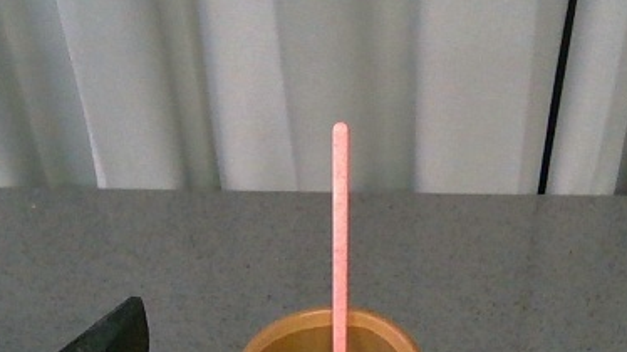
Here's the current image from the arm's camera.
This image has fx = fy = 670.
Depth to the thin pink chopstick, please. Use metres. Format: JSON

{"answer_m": 0.294}

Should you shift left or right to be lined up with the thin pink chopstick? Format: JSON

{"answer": "left"}

